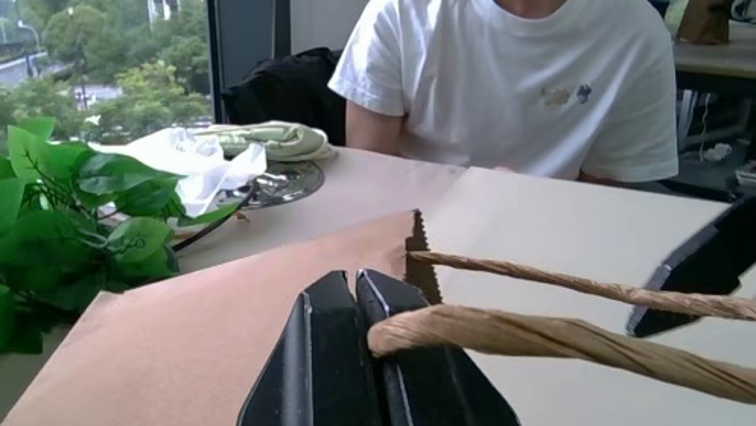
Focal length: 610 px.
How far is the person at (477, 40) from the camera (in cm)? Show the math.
Real span ≈ 46.1 cm
Edges: (347, 40), (671, 40)
Span in the image = 671 − 347 = 324 px
Distance = focal length × real span ÷ span in the image = 610 × 46.1 ÷ 324 = 86.8 cm
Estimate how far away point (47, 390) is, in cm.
20.9
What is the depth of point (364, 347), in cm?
7.1
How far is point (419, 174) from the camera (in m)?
0.77
